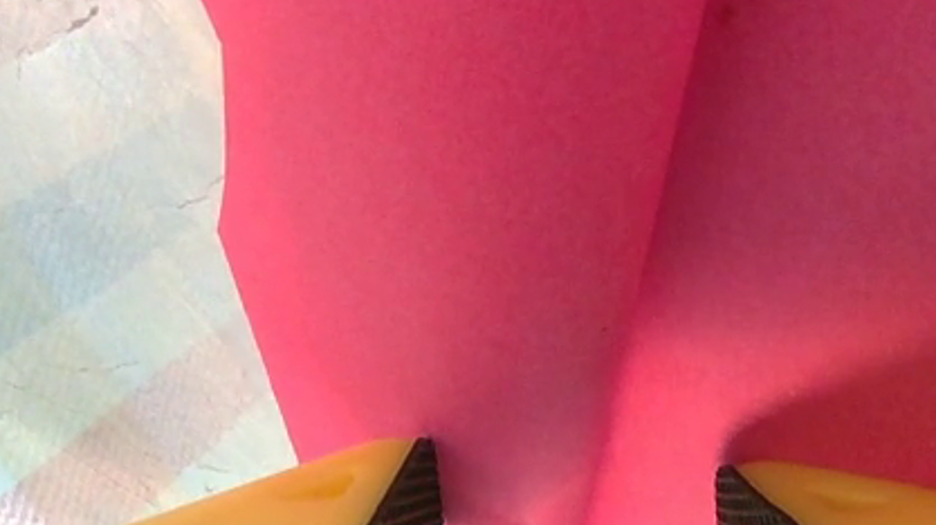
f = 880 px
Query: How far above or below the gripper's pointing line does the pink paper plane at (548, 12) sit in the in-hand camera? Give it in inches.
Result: 2.1 inches up
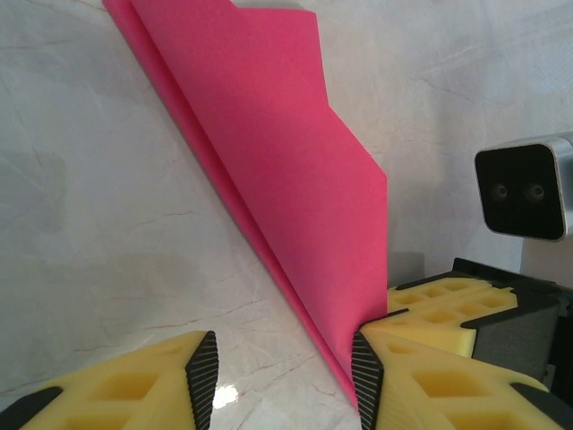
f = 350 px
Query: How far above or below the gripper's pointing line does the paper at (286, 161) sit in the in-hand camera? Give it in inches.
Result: 1.5 inches up
